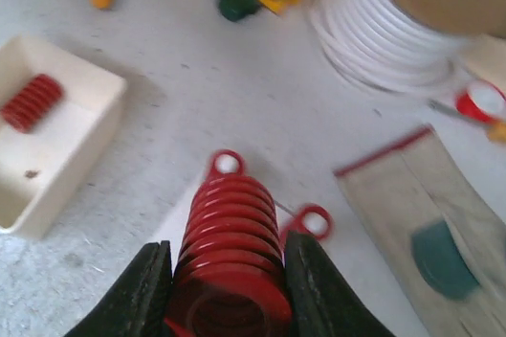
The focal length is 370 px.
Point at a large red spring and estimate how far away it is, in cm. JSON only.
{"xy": [228, 306], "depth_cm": 8.9}
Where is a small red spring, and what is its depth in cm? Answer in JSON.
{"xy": [26, 108], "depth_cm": 33.1}
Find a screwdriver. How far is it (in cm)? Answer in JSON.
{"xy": [502, 132], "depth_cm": 42.3}
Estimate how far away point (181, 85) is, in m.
0.400
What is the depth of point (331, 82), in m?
0.437
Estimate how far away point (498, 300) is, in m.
0.319
